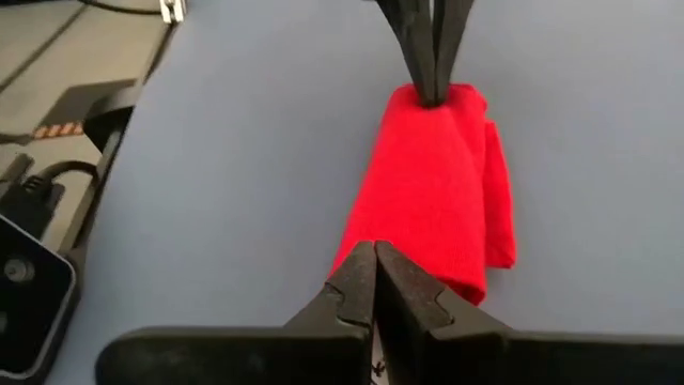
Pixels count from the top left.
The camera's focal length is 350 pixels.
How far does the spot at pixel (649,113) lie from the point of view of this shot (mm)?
199mm

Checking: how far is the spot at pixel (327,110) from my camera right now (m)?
0.223m

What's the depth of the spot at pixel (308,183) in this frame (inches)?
7.2in

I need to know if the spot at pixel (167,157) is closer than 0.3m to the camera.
yes

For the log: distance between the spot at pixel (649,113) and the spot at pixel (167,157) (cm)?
28.4cm

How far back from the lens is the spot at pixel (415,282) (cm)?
7.5cm

